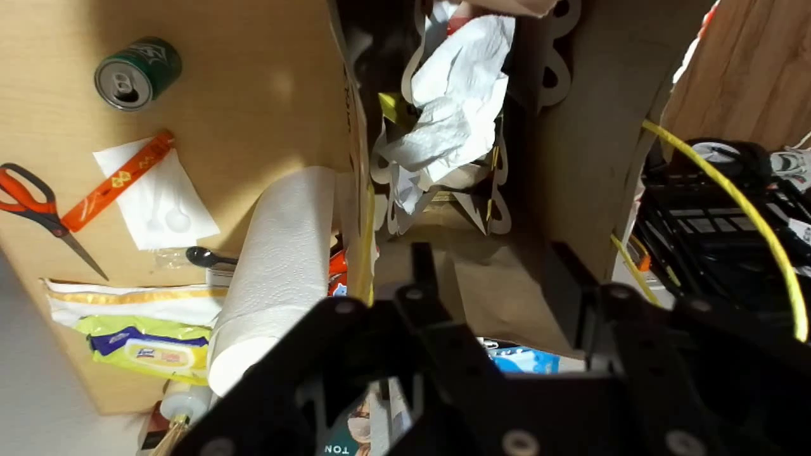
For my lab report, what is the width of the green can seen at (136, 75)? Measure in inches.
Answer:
About 2.4 in across.
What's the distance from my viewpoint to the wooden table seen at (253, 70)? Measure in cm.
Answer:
Roughly 57.3 cm.
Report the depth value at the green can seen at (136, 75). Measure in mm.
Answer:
Maybe 467 mm.
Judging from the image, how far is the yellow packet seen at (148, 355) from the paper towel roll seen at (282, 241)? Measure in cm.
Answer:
42.5 cm or so.
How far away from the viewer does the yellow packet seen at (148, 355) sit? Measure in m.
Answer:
It's about 0.759 m away.
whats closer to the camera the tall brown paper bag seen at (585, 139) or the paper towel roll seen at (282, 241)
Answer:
The tall brown paper bag, it seems.
